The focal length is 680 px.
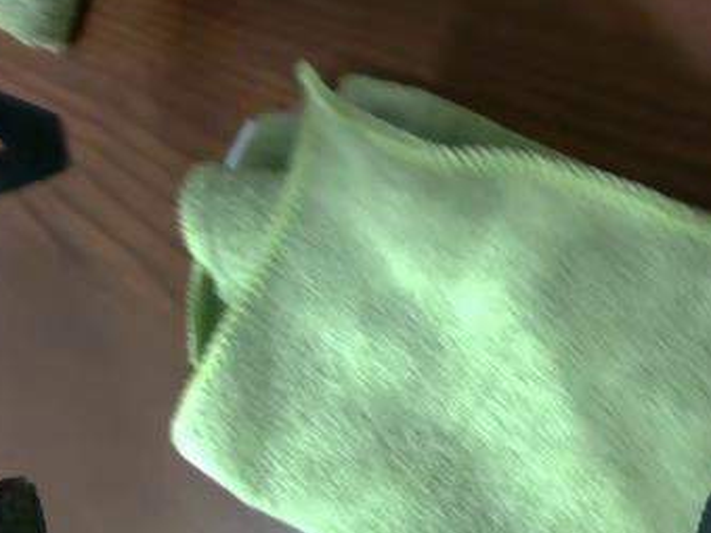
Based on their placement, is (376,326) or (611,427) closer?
(611,427)

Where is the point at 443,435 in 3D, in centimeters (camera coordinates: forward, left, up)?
(16.3, -2.1, -4.1)

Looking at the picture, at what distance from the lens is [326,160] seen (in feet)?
0.525

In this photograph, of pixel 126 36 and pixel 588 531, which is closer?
pixel 588 531

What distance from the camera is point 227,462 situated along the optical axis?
0.176 m

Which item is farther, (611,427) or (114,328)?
(114,328)

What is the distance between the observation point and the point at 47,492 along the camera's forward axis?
316 mm

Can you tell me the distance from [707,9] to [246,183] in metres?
0.125

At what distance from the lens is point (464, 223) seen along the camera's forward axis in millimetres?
146

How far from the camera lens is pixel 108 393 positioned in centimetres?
29.0

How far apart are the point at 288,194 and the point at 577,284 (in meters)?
0.074

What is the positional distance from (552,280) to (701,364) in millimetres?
32

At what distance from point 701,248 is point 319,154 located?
8.4 centimetres

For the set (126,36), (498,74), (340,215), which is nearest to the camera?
(340,215)

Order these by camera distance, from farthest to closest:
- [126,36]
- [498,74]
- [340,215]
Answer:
[126,36] > [498,74] > [340,215]

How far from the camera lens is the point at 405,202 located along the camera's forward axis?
0.494ft

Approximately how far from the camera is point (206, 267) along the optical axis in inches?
7.59

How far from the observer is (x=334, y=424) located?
173 millimetres

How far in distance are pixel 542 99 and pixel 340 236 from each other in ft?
0.232

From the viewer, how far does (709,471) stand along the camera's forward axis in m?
0.131

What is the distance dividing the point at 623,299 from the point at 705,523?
0.168ft

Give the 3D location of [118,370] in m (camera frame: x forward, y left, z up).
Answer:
(0.286, 0.100, -0.044)

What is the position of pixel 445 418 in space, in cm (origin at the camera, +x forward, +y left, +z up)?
(16.3, -2.2, -3.7)
